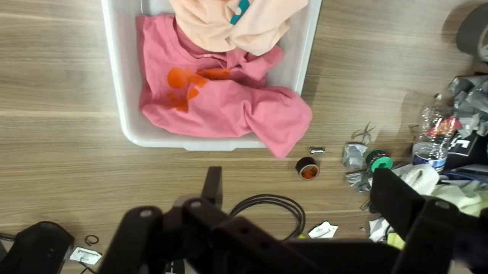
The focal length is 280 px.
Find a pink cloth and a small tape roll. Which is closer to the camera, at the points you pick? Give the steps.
Pink cloth: at (207, 99), depth ≈ 44.0 cm
Small tape roll: at (307, 168), depth ≈ 60.8 cm
Comparison: 44.0 < 60.8
Closer: pink cloth
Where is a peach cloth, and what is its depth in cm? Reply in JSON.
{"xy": [204, 15], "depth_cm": 40.5}
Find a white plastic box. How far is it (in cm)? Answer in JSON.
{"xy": [146, 135], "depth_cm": 44.0}
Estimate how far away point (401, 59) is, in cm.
51.6
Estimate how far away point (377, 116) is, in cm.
57.9
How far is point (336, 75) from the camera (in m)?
0.518
